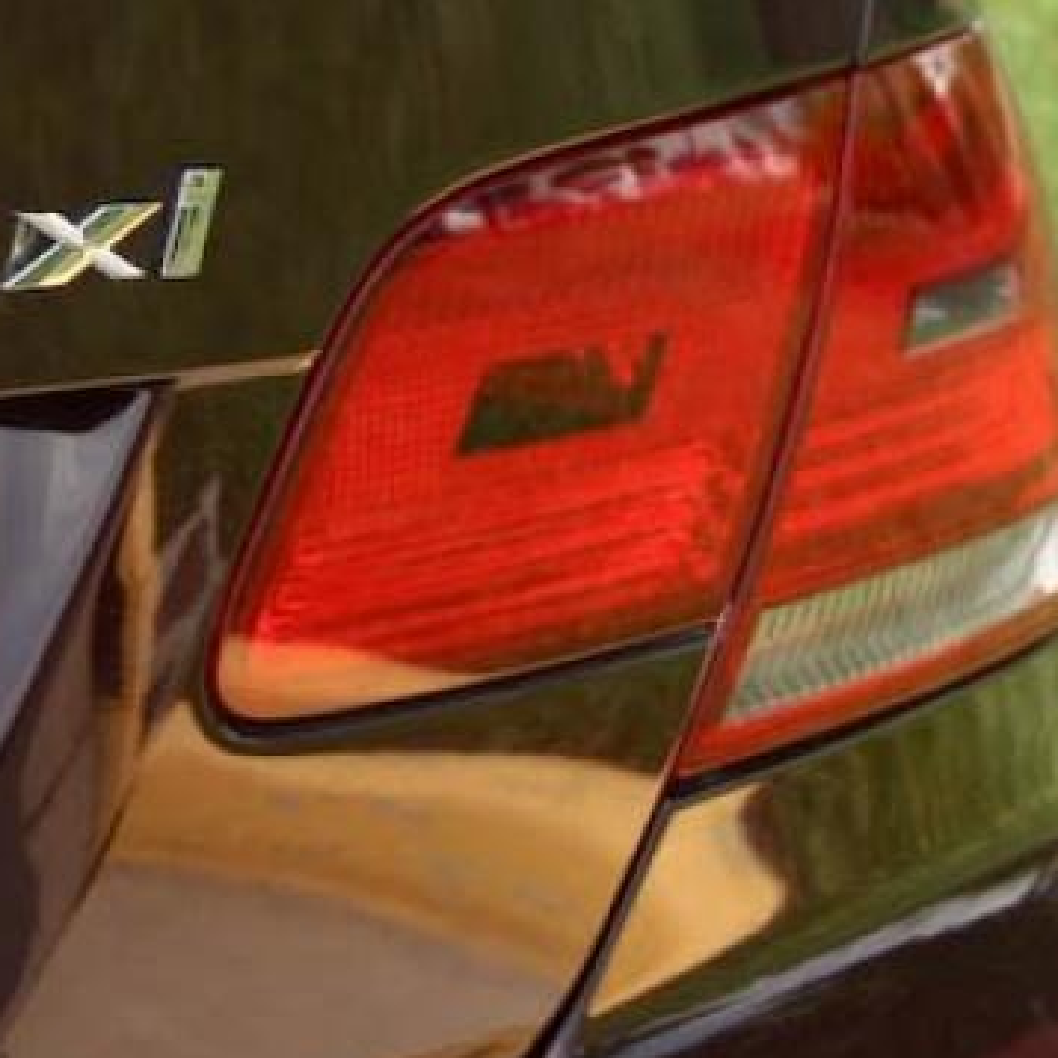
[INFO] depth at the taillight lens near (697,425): 1221mm
